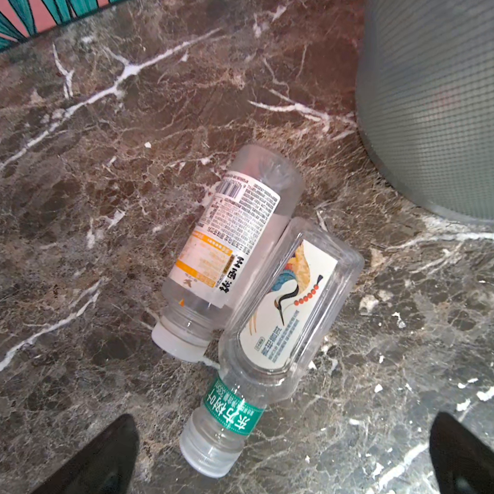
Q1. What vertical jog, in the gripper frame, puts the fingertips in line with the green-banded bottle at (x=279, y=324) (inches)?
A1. down: 1.1 inches

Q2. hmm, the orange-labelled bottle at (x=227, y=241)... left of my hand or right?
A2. left

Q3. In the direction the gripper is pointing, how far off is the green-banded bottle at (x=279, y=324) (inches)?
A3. 3.4 inches

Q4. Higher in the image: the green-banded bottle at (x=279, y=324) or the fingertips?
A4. the green-banded bottle at (x=279, y=324)

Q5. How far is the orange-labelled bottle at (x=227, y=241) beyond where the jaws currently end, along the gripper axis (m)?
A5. 0.124 meters

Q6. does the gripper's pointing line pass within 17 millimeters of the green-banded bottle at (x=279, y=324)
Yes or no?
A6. no

